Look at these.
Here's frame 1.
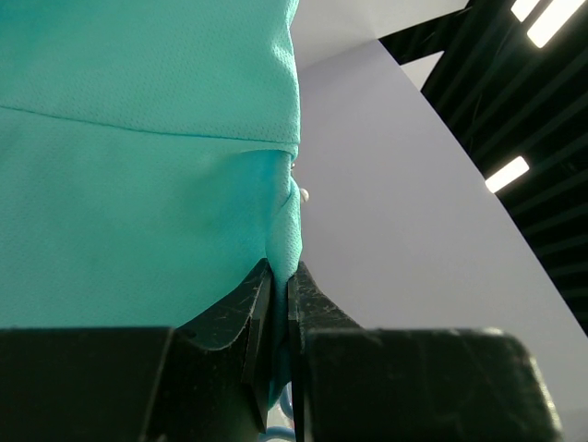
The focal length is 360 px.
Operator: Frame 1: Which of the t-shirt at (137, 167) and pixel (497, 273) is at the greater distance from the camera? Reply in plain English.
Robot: Comparing how far the t-shirt at (137, 167) and pixel (497, 273) are from the camera, the farther is pixel (497, 273).
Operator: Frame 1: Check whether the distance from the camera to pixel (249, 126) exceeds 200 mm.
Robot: No.
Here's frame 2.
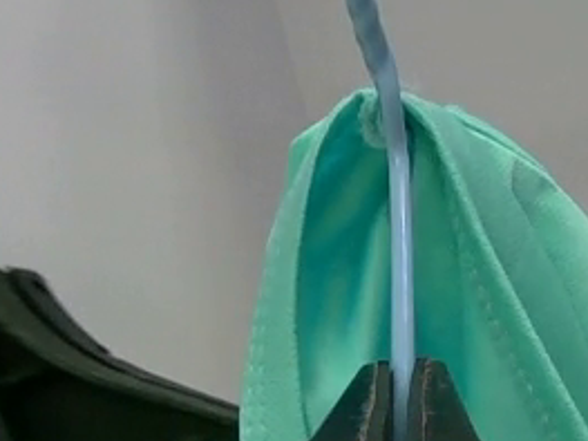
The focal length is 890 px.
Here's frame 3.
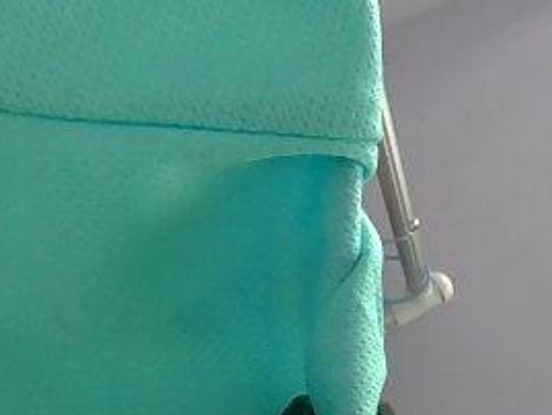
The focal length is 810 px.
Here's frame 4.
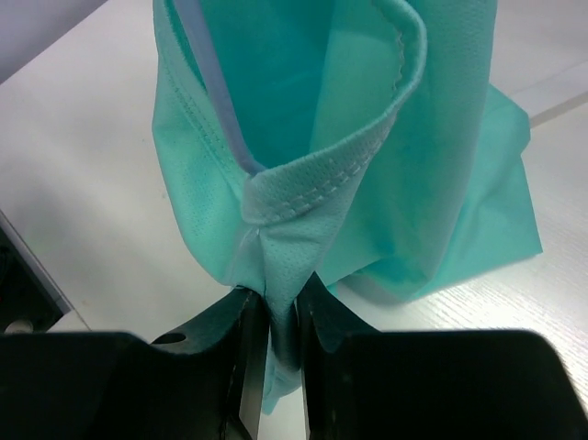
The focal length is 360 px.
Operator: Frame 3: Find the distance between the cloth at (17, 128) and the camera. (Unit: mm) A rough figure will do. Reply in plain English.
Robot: The cloth at (17, 128) sits 159 mm from the camera.
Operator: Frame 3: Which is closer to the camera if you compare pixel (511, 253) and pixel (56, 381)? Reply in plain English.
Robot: Between pixel (511, 253) and pixel (56, 381), the lens is nearest to pixel (56, 381).
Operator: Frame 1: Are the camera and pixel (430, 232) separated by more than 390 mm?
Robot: Yes.
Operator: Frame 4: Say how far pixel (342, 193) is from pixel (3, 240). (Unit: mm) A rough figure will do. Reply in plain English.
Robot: As the crow flies, pixel (342, 193) to pixel (3, 240) is 418 mm.
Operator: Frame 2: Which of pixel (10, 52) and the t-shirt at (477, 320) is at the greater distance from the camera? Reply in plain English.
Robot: Measured from the camera, the farther of pixel (10, 52) and the t-shirt at (477, 320) is pixel (10, 52).
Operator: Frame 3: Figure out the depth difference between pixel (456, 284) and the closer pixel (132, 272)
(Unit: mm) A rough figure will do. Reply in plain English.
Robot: Taking pixel (132, 272) as the reference, pixel (456, 284) is farther away by 617 mm.
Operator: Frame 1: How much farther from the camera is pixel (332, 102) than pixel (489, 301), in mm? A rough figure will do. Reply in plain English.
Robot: Along the optical axis, pixel (332, 102) is offset behind pixel (489, 301) by 172 mm.
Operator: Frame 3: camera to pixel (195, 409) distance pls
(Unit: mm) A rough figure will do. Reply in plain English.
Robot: Along the camera's viewing axis, pixel (195, 409) is 148 mm out.
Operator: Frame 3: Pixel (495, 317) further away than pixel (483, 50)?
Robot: No.
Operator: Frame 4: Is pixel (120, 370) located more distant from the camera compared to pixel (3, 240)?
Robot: No.
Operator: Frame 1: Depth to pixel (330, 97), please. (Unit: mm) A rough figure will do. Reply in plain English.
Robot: Pixel (330, 97) appears at a camera distance of 884 mm.
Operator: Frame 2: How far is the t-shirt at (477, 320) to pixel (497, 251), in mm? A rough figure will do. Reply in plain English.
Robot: distance from the t-shirt at (477, 320) to pixel (497, 251) is roughly 14 mm
